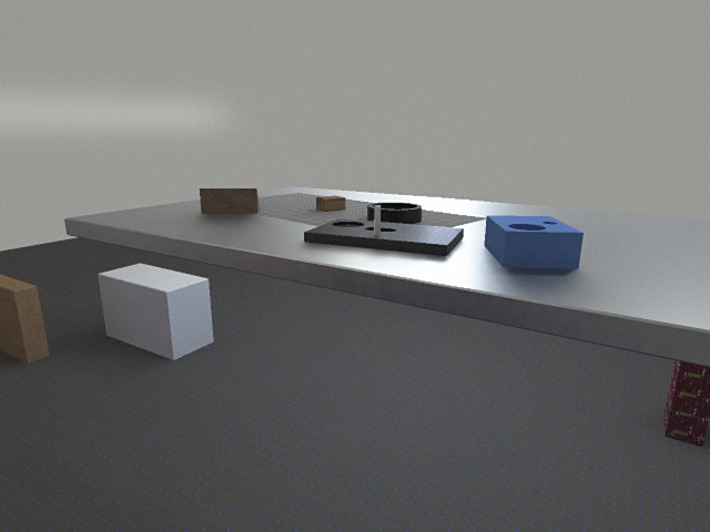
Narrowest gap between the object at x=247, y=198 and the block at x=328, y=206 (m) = 0.106
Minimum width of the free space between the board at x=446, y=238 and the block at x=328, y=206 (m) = 0.153
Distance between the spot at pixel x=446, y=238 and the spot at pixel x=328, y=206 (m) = 0.341
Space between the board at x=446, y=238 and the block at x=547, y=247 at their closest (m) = 0.034
